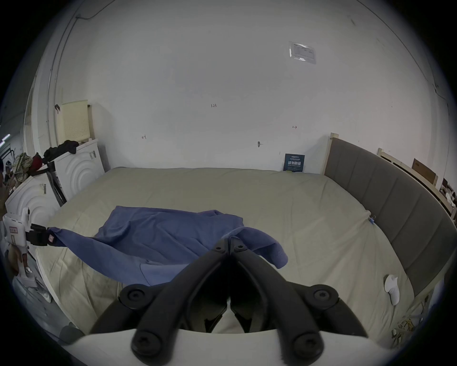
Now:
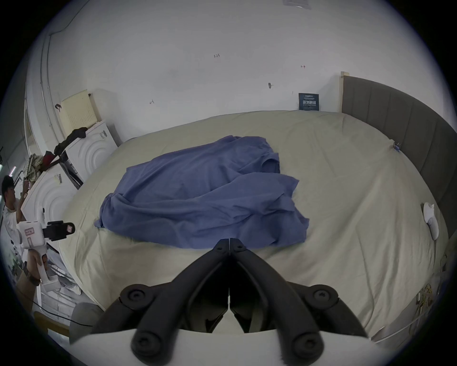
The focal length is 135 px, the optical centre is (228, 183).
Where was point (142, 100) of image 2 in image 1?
[135, 132]
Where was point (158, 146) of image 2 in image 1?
[141, 193]
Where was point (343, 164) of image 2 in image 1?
[309, 250]
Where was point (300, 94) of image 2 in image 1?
[286, 155]
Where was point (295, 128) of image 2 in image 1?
[273, 201]
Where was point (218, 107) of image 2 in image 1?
[205, 158]
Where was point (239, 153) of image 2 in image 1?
[213, 231]
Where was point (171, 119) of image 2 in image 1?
[159, 159]
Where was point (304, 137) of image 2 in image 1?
[279, 215]
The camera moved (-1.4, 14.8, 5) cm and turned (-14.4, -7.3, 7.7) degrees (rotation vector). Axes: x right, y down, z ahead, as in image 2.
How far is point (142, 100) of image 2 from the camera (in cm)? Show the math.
Match in image 1: (135, 132)
Lens distortion: too large to triangulate
Depth by eye ~ 90.9 cm
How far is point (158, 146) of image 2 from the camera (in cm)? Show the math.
Match in image 1: (141, 193)
Lens distortion: too large to triangulate
Depth by eye ~ 68.1 cm
